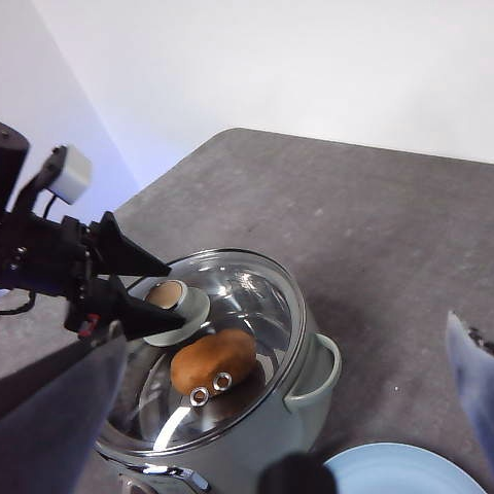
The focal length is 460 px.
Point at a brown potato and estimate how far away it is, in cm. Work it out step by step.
Location: (212, 361)
Edge pixels: (174, 388), (253, 339)
Apparent size = sqrt((253 - 174)^2 + (388 - 339)^2) = 93 px
Physical size: about 9.5 cm
Depth = focal length * physical size / apparent size = 460 * 9.5 / 93 = 47.0 cm
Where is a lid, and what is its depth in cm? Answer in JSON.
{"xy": [262, 300], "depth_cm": 53.2}
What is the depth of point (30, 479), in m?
0.088
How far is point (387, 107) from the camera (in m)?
0.814
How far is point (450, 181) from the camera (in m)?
0.748
